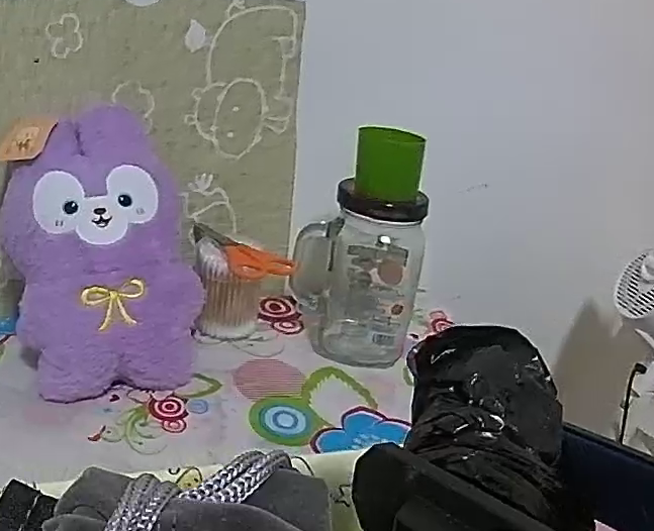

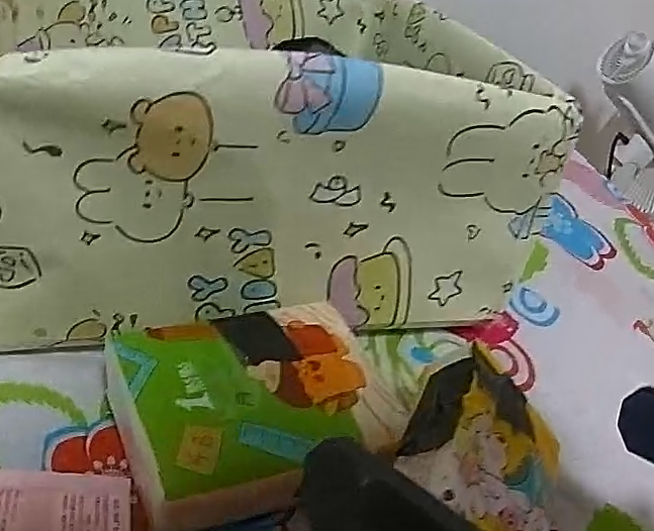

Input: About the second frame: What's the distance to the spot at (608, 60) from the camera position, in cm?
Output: 71.9
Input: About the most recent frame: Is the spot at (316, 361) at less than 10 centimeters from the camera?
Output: no
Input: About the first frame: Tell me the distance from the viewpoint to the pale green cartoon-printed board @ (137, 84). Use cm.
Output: 48.6
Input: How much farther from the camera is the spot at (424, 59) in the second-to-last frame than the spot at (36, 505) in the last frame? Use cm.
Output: 45.7
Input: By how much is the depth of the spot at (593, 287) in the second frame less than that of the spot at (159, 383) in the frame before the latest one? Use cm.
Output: 12.9
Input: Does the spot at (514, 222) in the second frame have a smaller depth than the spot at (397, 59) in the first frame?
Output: yes
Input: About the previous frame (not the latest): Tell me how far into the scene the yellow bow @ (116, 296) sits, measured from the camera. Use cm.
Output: 41.0
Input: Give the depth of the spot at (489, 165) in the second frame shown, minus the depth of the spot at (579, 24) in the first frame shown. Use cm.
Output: -46.2
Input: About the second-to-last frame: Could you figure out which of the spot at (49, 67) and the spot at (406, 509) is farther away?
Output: spot at (49, 67)
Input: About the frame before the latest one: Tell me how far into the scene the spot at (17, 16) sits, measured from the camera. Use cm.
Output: 42.2
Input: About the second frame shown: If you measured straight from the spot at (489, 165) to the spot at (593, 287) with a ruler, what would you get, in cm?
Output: 15.2
